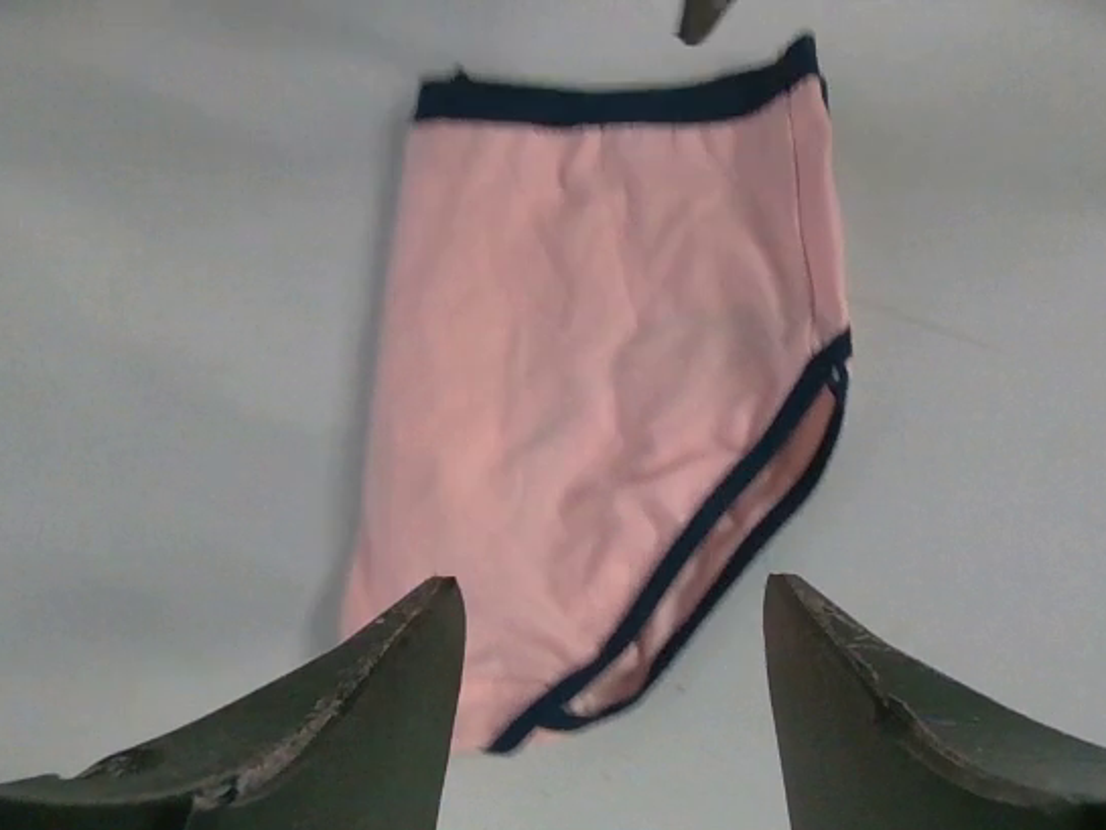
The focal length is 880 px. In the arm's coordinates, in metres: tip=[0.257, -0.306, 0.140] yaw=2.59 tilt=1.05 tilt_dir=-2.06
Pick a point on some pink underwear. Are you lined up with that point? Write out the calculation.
Pink underwear: pixel (615, 339)
Where the gripper would land if lowered straight down: (659, 618)
Gap right in the picture ≈ -0.012 m
Gap up in the picture ≈ 0.090 m
Picture right, in the arm's axes = (cos(yaw), sin(yaw)) = (cos(2.59), sin(2.59)) = (-0.852, 0.524)
Picture up, in the arm's axes = (-sin(yaw), cos(yaw)) = (-0.524, -0.852)
Move = gap right · picture right + gap up · picture up = -0.012 · (-0.852, 0.524) + 0.090 · (-0.524, -0.852) = (-0.037, -0.083) m
New position = tip + move = (0.257, -0.306) + (-0.037, -0.083) = (0.220, -0.389) m
Length of the move = √((-0.037)² + (-0.083)²) = 0.091 m
Lined up (within 0.02 m)? 0.091 ≥ 0.02, so no
